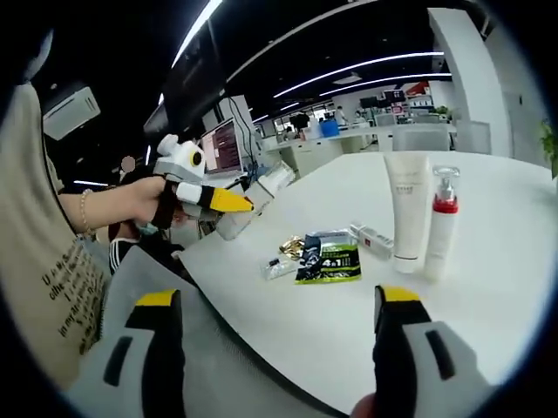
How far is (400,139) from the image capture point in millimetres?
992

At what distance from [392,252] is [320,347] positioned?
0.682ft

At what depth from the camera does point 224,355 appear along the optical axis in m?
0.202

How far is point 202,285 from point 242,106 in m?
5.046

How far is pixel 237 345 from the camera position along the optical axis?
0.717 feet

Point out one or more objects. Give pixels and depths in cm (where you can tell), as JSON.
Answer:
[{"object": "small white box", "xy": [375, 237], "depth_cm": 30.1}, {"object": "clear bottle", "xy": [261, 190]}, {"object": "table", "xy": [488, 287]}, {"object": "white tube", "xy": [407, 205], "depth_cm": 19.3}, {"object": "pump bottle", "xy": [442, 222]}]

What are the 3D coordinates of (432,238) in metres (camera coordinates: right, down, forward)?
(0.205, 0.039, 0.175)

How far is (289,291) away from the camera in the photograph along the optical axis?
29.3 centimetres

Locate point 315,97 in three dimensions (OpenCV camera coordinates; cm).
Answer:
(120.7, -356.8, 499.8)

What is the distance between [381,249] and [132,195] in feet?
1.386

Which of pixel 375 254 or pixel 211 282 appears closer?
pixel 375 254

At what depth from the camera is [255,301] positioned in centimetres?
29.0

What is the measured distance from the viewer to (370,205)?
18.14 inches

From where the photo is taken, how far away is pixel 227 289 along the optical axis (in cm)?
33.9

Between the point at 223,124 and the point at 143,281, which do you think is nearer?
the point at 143,281

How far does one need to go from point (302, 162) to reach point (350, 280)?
304.2 centimetres

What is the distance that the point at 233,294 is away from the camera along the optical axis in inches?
12.60

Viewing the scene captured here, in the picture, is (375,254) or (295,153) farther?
(295,153)
